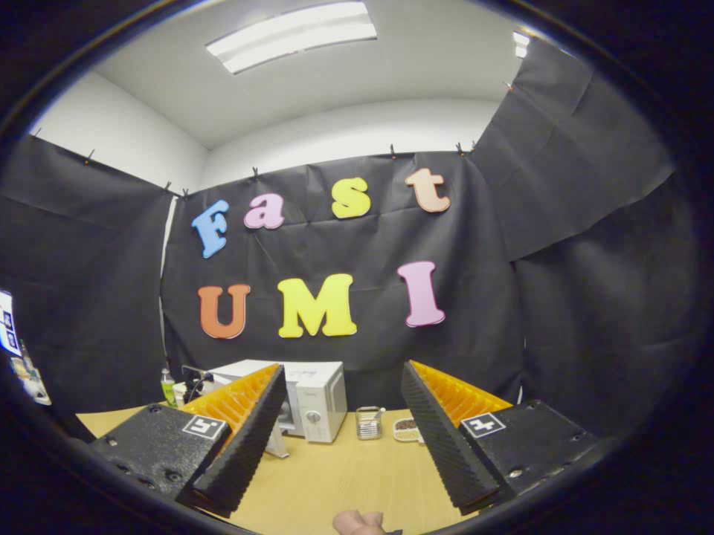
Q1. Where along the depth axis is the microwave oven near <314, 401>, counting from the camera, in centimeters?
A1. The camera is separated from the microwave oven near <314, 401> by 53.6 centimeters.

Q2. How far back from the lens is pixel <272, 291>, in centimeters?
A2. Along the camera's viewing axis, pixel <272, 291> is 105.5 centimeters out.

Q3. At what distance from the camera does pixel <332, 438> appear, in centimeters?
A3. Relative to the camera, pixel <332, 438> sits at a depth of 52.4 centimeters.

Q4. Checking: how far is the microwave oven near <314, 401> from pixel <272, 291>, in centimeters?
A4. Going straight from the microwave oven near <314, 401> to pixel <272, 291> covers 65.5 centimeters.

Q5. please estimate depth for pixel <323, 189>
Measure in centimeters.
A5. Looking through the camera, pixel <323, 189> is about 117.1 centimeters away.

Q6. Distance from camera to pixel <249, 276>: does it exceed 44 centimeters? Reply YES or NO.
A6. YES.

